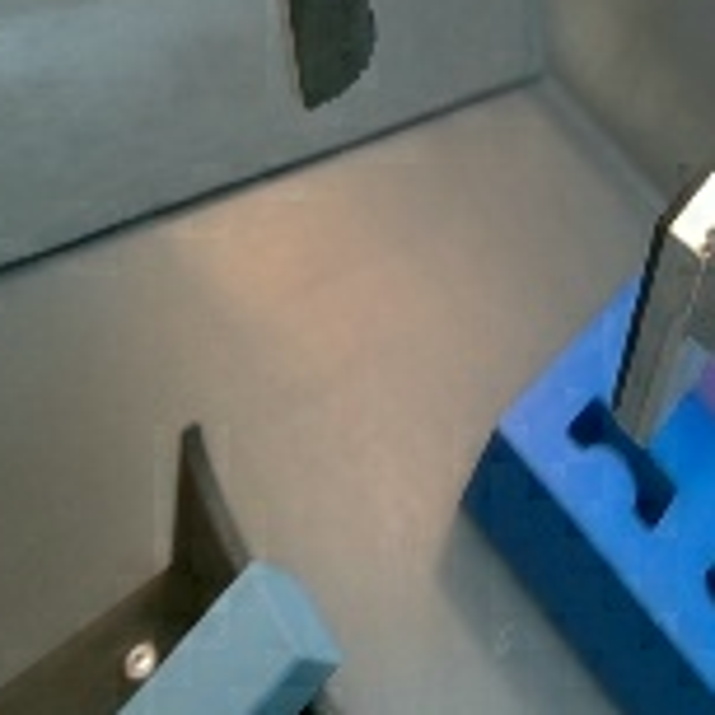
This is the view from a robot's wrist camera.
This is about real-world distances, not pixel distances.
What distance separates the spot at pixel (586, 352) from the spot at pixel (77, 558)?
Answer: 23.8 cm
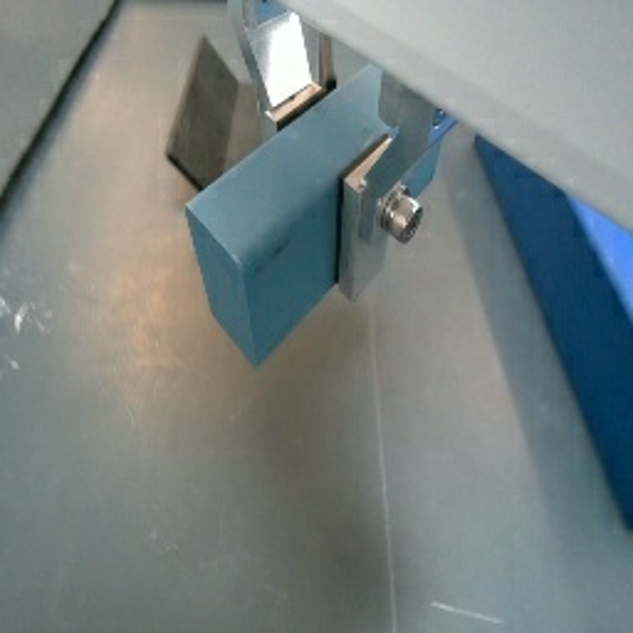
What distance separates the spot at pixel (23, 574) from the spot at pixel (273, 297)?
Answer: 14.5 cm
